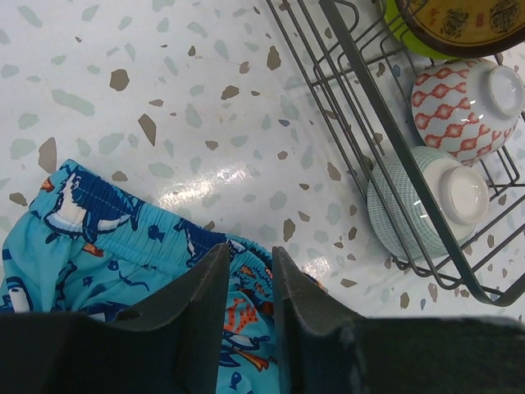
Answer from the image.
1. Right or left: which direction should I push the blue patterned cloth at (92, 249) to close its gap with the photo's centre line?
right
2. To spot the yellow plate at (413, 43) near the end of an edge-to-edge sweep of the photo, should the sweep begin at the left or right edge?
left
